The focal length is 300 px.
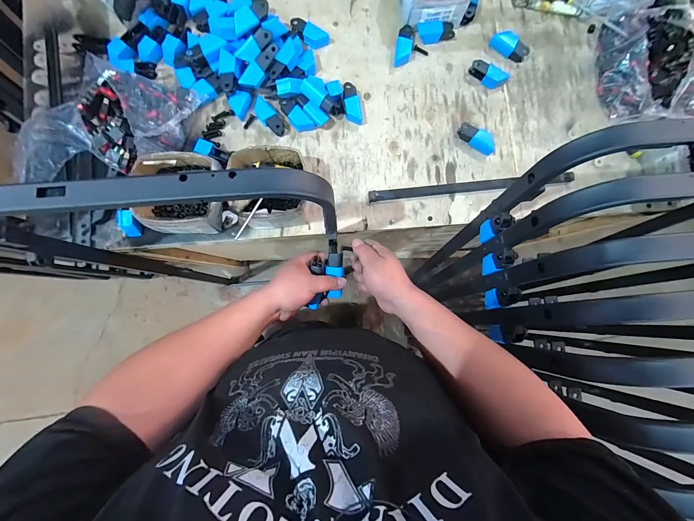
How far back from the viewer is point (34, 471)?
0.767 ft

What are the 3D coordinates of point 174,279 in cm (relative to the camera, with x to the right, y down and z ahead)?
(-77.6, 8.4, 134.2)

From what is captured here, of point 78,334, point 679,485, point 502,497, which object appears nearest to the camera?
point 502,497

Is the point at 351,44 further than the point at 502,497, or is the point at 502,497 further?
the point at 351,44

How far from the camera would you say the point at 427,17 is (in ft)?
2.159

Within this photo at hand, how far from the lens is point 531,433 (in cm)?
29.9

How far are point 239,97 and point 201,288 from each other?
937 mm

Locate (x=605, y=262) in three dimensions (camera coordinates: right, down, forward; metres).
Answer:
(0.307, 0.002, 0.355)

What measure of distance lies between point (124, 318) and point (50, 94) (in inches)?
39.05

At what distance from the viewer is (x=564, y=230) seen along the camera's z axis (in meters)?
0.997

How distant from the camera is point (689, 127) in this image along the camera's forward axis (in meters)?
0.361

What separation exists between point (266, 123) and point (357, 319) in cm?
92.8

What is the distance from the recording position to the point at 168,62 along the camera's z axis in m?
0.643

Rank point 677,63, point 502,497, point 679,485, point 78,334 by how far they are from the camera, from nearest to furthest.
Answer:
point 502,497 → point 679,485 → point 677,63 → point 78,334

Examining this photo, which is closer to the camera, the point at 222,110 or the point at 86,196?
the point at 86,196

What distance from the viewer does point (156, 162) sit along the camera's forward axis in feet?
1.829

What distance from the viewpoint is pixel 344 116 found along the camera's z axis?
26.35 inches

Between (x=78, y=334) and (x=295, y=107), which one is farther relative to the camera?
(x=78, y=334)

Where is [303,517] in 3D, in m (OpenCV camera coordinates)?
(-0.029, 0.170, 0.198)

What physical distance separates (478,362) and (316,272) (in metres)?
0.266

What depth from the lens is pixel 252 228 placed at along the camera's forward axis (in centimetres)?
62.3

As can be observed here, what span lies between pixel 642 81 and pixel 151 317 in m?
1.817

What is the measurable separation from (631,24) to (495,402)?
974mm
